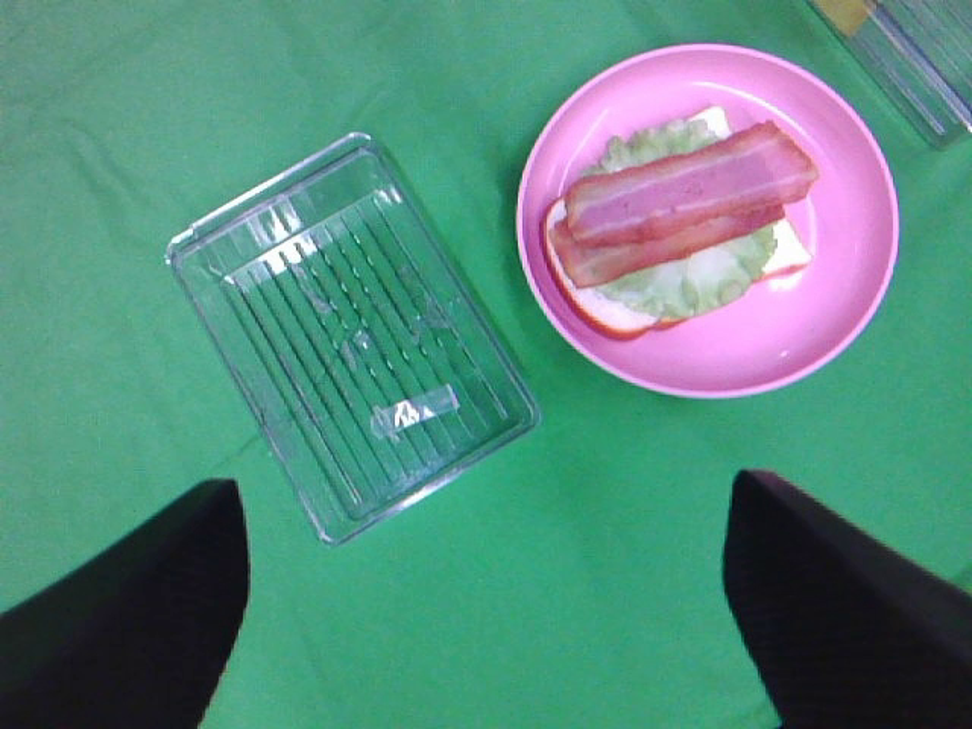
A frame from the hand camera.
Operator: Determine the distance from the pink plate located at <751, 348> to the bacon located at <754, 170>. (in cm) Leave out the unit.
Robot: 10.0
Operator: Set the gripper width for the bacon located at <754, 170>: how wide is it (cm)? Leave out the unit.
Robot: 4.1
Operator: Depth of the bacon located at <754, 170> from the viewer (cm)? Leave out the unit.
Robot: 41.7
Operator: For this image, determine the depth of the pink plate located at <751, 348>. (in cm) Leave out the unit.
Robot: 43.3
Operator: Longest side of the bacon located at <754, 170> — how long (cm)? Leave out the unit.
Robot: 13.4
